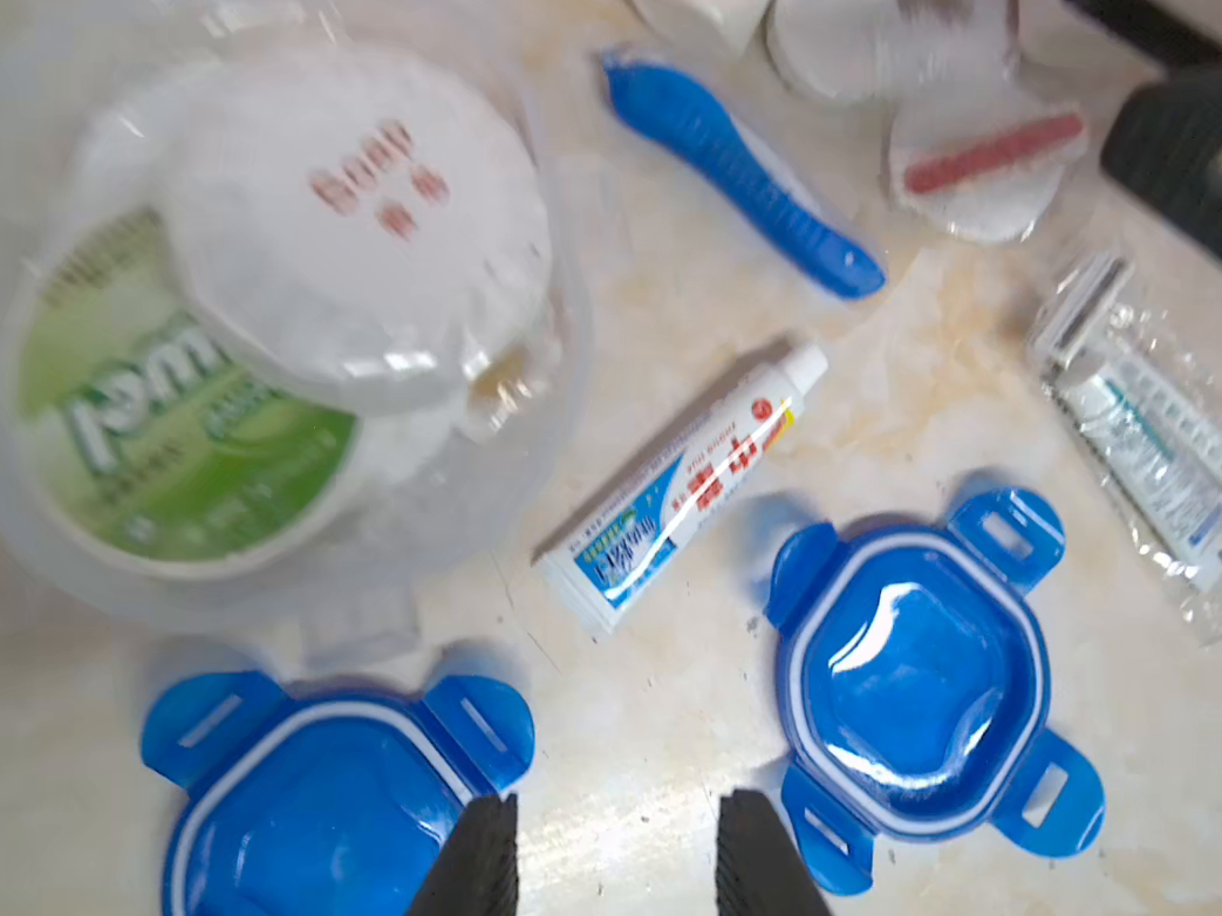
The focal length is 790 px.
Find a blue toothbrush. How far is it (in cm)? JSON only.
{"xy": [664, 102], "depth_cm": 24.1}
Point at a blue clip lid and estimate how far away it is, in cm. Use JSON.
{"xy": [329, 791], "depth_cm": 21.6}
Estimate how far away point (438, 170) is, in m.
0.10
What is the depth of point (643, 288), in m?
0.25
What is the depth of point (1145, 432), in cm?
26.0
